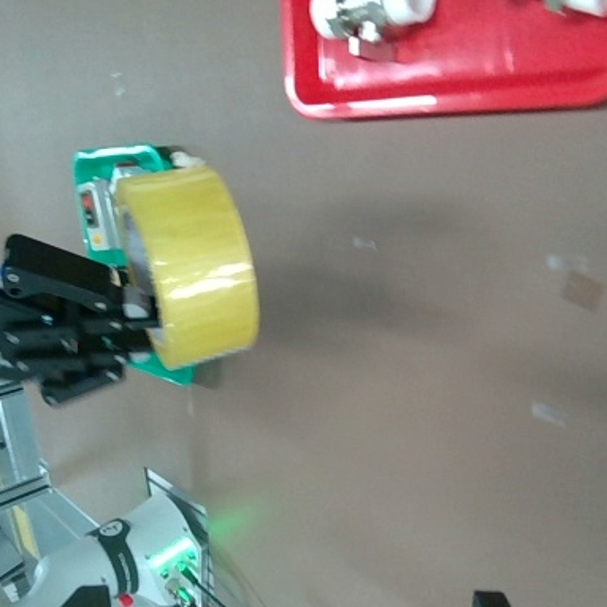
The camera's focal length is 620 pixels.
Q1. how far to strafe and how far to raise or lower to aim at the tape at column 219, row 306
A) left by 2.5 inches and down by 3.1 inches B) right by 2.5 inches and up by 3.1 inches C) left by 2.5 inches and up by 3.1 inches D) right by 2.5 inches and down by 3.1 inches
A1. C

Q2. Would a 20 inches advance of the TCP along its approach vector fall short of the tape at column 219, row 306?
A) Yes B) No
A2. B

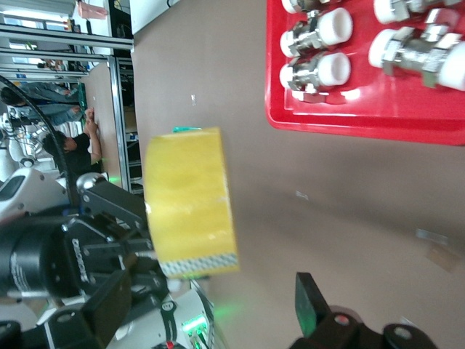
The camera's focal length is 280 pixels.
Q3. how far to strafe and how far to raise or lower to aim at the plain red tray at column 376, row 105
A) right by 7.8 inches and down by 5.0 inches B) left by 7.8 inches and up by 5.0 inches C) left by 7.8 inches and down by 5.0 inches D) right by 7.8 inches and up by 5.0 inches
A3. D

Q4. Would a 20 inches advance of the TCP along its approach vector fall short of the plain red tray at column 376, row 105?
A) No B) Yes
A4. A

